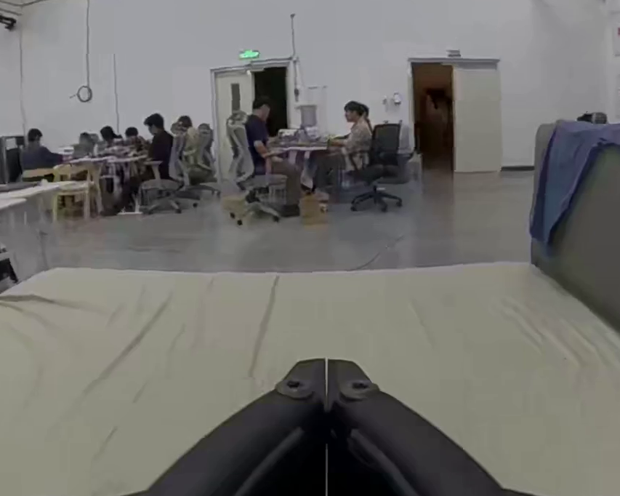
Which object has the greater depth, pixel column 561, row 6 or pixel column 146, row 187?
pixel column 561, row 6
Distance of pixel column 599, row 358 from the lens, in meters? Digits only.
0.79
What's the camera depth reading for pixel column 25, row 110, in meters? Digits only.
7.14
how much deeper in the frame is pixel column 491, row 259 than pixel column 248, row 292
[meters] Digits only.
1.65
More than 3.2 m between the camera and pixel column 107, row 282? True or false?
false
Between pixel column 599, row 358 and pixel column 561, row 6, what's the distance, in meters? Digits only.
8.06
